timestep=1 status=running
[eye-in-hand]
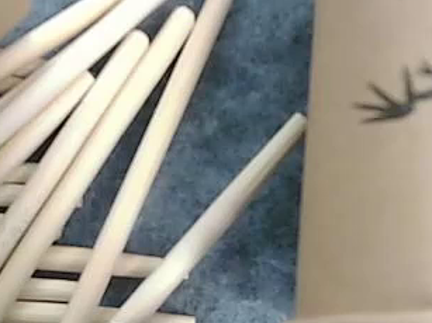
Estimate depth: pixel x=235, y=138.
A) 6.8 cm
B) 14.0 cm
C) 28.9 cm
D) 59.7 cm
B
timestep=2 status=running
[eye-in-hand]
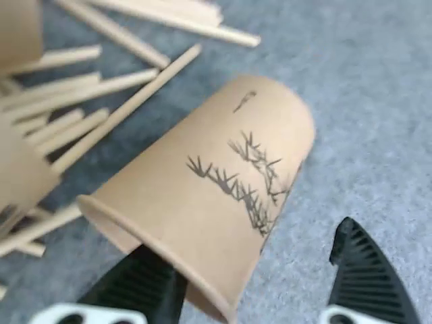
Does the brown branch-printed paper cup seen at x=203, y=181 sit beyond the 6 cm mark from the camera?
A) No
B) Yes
B
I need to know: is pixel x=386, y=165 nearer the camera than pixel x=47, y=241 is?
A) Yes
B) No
B
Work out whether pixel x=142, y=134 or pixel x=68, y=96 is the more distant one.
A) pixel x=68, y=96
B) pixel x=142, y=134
B
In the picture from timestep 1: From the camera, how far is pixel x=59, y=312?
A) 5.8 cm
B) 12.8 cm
B
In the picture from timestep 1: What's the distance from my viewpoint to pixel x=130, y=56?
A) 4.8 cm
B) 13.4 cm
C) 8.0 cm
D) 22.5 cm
B
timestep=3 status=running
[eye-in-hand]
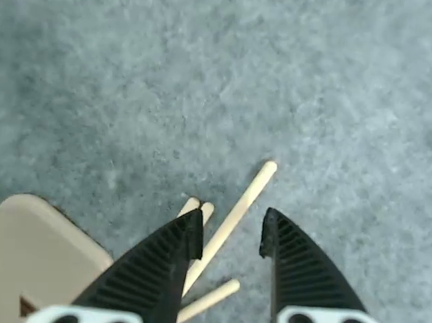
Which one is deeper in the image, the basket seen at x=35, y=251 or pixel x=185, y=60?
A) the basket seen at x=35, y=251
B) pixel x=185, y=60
A
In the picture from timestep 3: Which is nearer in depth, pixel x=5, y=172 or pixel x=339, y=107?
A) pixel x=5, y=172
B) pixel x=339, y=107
B
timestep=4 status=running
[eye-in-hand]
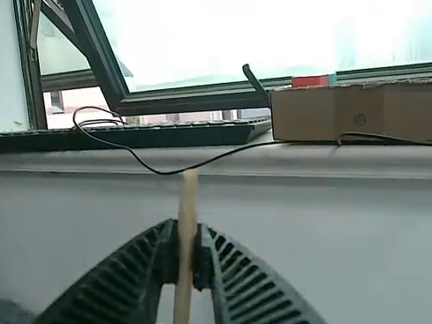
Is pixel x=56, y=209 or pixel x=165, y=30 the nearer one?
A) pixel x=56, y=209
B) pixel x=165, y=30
A
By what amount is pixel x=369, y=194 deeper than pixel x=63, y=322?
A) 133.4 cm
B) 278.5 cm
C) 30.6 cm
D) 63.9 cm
C
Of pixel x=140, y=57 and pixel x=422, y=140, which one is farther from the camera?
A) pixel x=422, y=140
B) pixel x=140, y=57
B
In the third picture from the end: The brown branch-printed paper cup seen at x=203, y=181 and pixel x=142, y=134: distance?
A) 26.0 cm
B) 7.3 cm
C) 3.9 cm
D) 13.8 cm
B
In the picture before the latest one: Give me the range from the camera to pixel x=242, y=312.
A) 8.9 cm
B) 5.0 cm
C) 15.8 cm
C
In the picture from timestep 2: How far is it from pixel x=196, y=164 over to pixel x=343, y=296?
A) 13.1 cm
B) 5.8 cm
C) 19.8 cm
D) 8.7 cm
B
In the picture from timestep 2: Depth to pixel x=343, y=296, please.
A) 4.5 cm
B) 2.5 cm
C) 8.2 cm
C
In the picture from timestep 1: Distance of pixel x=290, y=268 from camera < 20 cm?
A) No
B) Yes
B
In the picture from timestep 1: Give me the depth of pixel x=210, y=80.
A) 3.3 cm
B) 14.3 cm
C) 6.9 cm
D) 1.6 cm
B
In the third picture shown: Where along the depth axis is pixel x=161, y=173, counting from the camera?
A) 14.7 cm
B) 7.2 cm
A
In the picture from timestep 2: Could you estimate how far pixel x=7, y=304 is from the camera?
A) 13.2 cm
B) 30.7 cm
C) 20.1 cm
A
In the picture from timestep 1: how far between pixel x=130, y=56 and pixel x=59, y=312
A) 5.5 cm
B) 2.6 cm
A
